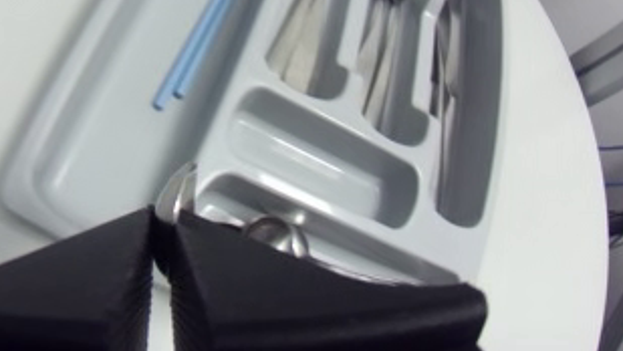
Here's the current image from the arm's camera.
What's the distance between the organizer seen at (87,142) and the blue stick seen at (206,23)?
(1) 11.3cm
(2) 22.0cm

1

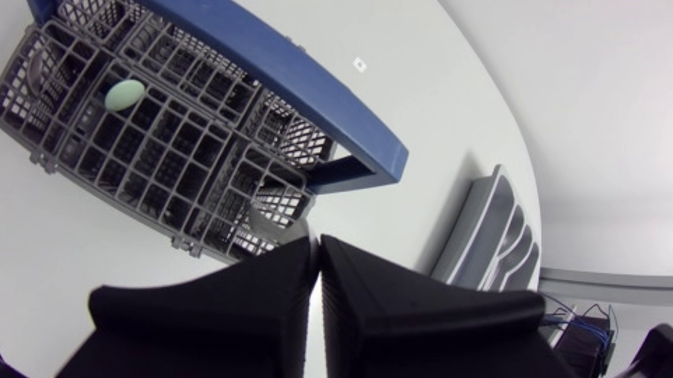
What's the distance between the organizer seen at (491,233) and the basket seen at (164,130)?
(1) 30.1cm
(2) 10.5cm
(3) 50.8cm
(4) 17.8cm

3

